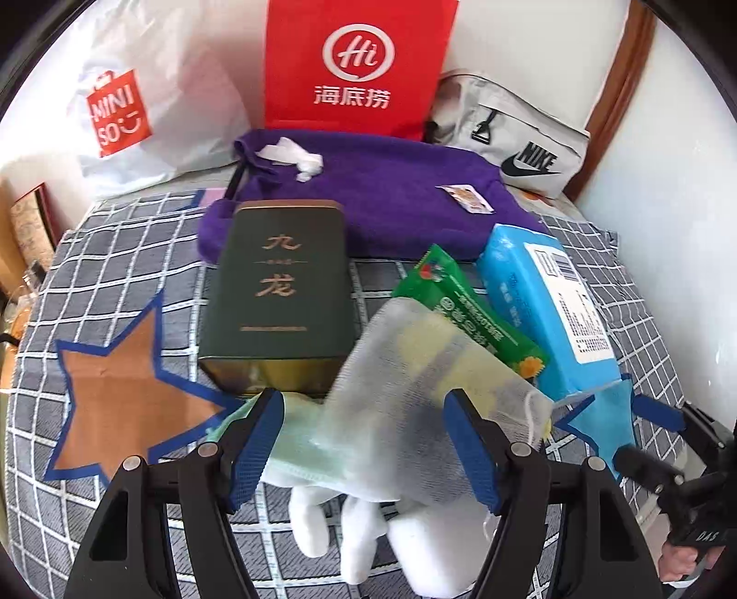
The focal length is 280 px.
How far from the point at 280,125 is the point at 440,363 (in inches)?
14.12

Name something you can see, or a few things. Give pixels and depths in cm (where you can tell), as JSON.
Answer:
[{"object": "tissue pack", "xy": [548, 304], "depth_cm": 17.6}, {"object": "white plush toy", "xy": [415, 544], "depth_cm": 9.1}, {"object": "purple towel", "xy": [369, 198], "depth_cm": 28.5}, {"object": "green packet", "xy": [465, 304], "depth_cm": 19.5}, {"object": "white mesh pouch", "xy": [438, 369]}, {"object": "dark green tin", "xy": [277, 286], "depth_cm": 13.8}]

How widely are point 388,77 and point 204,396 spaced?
0.392 metres

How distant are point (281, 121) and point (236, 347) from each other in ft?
1.087

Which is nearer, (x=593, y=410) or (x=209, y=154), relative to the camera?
(x=593, y=410)

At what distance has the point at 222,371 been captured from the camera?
0.413 ft

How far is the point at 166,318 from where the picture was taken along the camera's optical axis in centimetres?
17.8

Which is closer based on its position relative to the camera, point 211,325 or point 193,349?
point 211,325

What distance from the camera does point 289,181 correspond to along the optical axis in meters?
0.283

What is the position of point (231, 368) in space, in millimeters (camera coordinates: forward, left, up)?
(124, 64, -23)

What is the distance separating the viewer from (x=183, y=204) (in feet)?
0.809

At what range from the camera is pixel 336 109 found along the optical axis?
0.292 meters

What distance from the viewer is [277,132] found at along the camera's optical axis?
0.980 feet

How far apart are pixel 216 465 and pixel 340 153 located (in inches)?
14.60

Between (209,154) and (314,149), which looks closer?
(209,154)

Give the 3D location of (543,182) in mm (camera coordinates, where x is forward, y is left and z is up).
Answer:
(394, -325, 250)

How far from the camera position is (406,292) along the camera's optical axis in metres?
0.221

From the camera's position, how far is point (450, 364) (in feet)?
0.431
